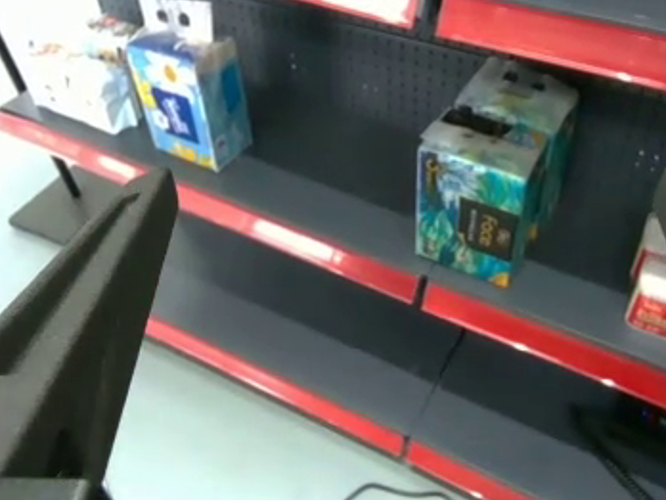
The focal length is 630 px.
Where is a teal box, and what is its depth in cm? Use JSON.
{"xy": [477, 171], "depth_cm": 69.4}
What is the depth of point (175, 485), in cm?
106.5
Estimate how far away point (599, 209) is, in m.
0.88
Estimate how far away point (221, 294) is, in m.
1.22
